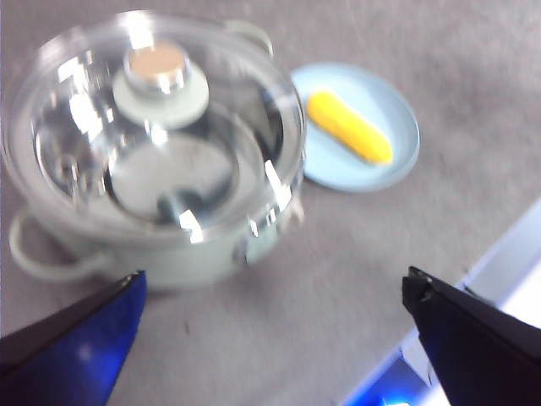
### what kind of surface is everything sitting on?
a plain grey-brown surface

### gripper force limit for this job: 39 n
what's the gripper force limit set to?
the gripper force limit is 39 n.

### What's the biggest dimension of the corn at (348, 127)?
13.5 cm

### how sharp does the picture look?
a bit soft and blurry

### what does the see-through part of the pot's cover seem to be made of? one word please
glass

